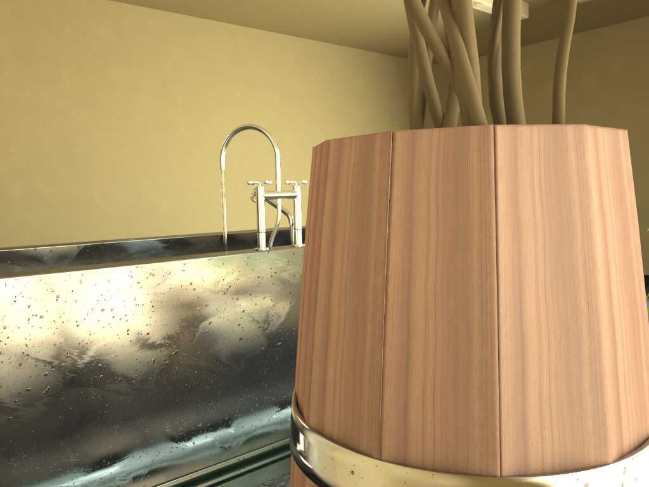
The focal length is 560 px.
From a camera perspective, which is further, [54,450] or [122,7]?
[122,7]

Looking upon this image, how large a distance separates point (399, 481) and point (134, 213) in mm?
5141

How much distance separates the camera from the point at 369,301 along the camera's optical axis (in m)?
0.28

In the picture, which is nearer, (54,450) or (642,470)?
(642,470)

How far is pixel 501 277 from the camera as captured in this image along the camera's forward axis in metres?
0.25

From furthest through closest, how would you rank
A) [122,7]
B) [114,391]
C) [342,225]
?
[122,7], [114,391], [342,225]

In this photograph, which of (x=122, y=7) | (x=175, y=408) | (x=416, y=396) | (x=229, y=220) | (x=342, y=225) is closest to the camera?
(x=416, y=396)

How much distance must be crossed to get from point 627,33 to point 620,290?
22.1 ft

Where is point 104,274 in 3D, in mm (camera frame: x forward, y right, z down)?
(1623, -636, 115)

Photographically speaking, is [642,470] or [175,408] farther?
[175,408]

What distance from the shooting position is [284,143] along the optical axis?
610 centimetres

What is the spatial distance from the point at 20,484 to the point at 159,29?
14.8ft

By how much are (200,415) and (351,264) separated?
1708 mm

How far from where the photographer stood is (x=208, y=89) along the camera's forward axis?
217 inches

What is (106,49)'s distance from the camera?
192 inches

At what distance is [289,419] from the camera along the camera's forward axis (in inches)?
81.7

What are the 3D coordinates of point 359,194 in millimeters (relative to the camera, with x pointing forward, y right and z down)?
(285, 18, -21)

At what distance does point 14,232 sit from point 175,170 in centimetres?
148

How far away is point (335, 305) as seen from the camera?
0.97 ft

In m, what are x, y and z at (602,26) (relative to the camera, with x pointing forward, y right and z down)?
(6.07, 3.00, -2.25)

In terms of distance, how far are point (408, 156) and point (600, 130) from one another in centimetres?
10

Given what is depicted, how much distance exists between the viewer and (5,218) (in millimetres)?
4428

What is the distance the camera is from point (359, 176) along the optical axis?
0.94ft
